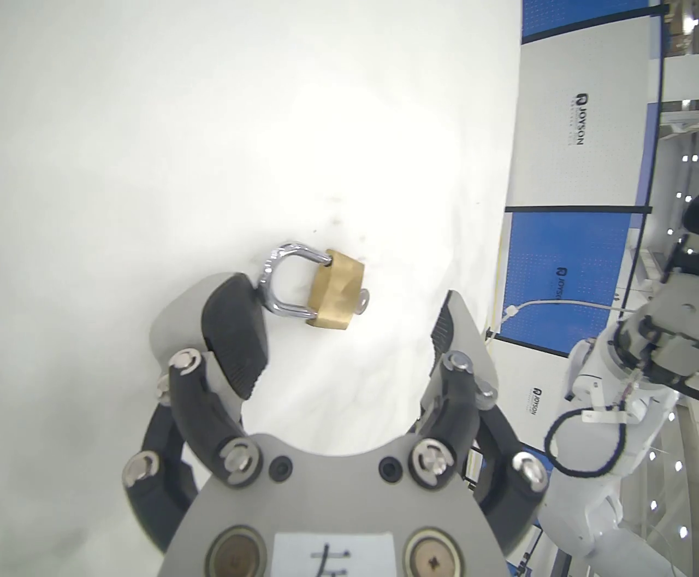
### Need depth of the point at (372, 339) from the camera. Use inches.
8.9

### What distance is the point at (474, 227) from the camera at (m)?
0.364

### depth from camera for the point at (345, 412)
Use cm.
22.7

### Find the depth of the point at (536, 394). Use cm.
290.5

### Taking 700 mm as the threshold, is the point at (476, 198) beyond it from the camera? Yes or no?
No

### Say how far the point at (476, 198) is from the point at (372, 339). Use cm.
25.4

